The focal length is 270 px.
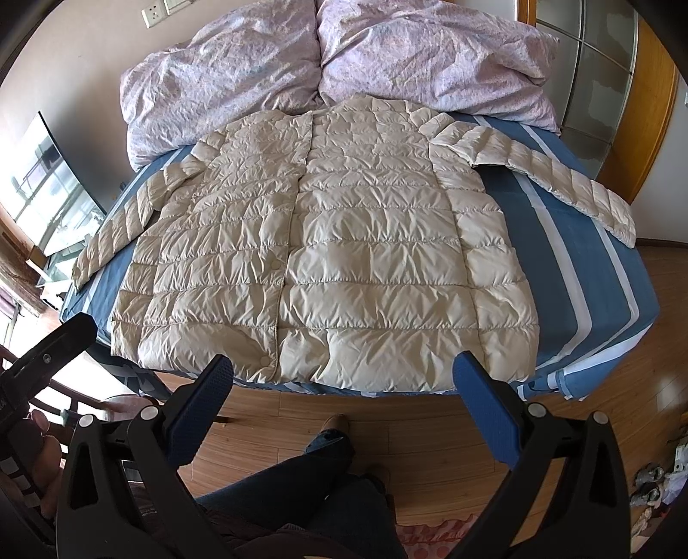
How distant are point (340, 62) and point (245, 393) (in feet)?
3.76

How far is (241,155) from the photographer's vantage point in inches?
16.70

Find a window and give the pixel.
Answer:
(47, 185)

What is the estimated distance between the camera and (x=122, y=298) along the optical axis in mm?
292

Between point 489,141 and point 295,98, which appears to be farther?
point 295,98

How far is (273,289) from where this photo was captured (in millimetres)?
264

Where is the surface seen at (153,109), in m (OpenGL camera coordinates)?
(-0.525, 0.472, -0.477)

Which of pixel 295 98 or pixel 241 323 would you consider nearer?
pixel 241 323

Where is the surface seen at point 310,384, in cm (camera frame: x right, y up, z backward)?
(-3.1, -9.8, -23.5)

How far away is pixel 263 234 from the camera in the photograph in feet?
0.98

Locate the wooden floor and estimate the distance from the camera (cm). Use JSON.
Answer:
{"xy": [409, 421], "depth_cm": 82.1}

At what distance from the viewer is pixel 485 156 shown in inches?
13.27

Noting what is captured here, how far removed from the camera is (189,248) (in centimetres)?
30.9

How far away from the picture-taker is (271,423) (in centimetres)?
88.5

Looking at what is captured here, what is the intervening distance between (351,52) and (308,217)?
0.44 m

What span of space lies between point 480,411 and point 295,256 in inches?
9.45

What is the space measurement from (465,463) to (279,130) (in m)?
1.12

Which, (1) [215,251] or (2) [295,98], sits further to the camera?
(2) [295,98]

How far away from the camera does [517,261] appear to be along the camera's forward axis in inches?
9.73
